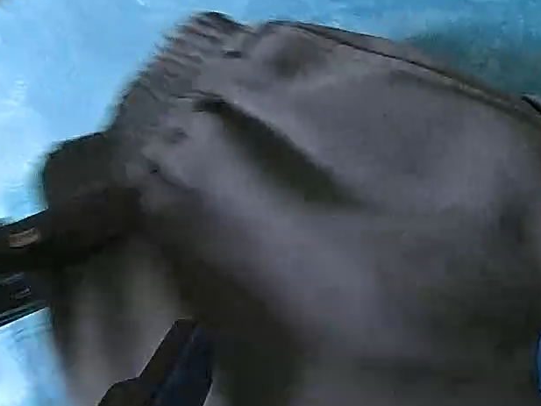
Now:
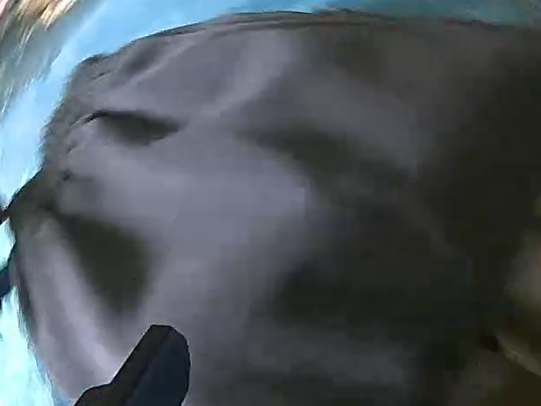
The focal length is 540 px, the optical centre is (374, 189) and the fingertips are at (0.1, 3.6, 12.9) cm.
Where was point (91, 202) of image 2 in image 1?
[192, 223]
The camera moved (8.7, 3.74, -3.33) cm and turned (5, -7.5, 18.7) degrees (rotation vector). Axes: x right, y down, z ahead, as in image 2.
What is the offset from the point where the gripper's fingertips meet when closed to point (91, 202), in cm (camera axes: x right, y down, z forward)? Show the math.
Same point in image 1: (192, 223)
Lens distortion: too large to triangulate
Depth by eye ≈ 19.1 cm
Right of the camera ≈ -11.1 cm
Down from the camera ≈ 0.5 cm
Offset = (right, down, depth) − fingertips = (-11.1, 0.5, 19.1) − (0.1, 3.6, 12.9) = (-11.2, -3.1, 6.2) cm
Between the fingers? no
